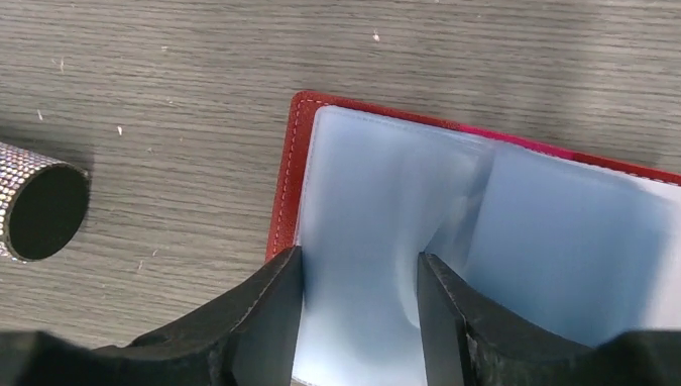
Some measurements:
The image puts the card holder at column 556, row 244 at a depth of 5.0 inches.
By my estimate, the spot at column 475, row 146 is 5.3 inches from the camera.
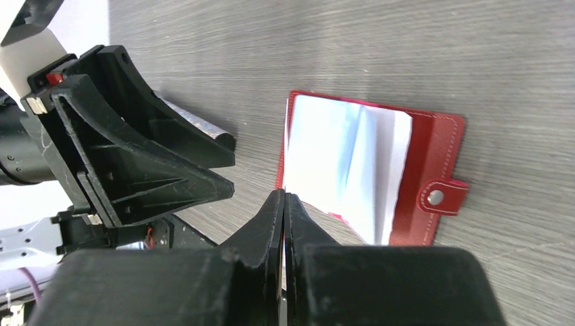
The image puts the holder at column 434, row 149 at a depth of 7.8 inches.
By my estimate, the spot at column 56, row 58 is 6.9 inches from the camera.
